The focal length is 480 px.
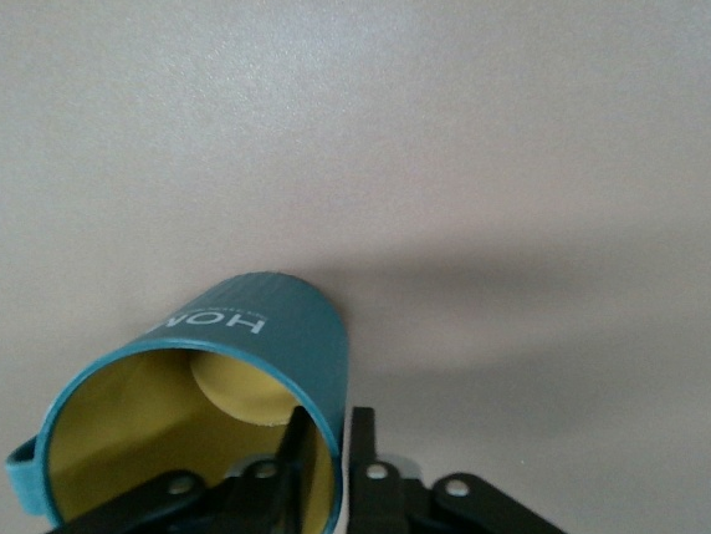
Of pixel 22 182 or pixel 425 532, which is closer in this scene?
pixel 425 532

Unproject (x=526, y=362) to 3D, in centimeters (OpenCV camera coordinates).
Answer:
(7.9, 4.4, 21.9)

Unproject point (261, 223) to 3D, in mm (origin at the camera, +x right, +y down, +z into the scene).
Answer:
(-41, -19, 212)

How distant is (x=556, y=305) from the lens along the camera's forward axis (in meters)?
0.215

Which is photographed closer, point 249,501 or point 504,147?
point 249,501

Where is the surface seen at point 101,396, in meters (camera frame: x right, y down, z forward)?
(-0.082, 0.042, 0.156)

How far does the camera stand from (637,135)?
0.200m

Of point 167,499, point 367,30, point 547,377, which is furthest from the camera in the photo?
point 547,377

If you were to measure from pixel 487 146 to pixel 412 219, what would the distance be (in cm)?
4.5

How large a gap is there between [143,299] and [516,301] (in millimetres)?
169

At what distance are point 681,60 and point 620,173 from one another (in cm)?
5.1

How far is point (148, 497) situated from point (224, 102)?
0.155m

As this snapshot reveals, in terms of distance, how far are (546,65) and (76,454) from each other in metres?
0.221

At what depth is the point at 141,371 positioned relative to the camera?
7.08 inches

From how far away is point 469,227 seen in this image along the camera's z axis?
0.209 meters

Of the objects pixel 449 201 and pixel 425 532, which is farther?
pixel 449 201

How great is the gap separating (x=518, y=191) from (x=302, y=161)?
94 mm

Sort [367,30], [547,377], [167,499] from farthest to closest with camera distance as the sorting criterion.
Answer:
[547,377] > [367,30] > [167,499]

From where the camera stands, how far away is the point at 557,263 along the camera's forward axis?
0.211 m

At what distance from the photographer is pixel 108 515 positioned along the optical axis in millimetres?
102

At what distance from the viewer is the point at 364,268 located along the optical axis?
0.214 meters

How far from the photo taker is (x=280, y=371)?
0.131m

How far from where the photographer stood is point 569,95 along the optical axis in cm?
19.8
